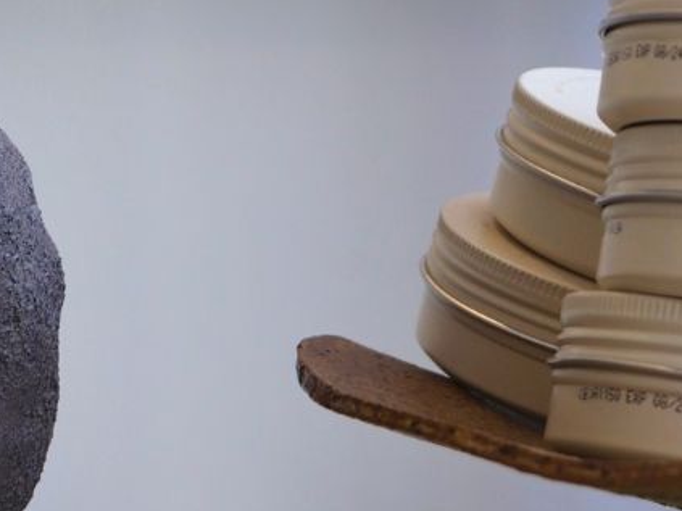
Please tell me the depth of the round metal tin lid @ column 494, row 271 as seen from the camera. 69.9 centimeters
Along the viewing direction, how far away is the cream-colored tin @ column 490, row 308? 69.9 centimeters
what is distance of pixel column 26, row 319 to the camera 69.4 centimeters
